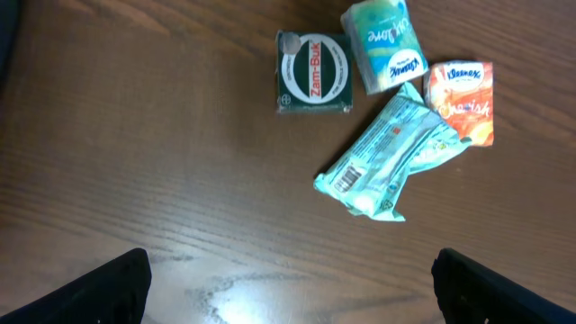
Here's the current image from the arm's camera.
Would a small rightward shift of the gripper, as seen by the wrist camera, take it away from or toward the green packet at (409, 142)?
toward

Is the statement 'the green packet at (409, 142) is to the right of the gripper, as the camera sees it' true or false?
true

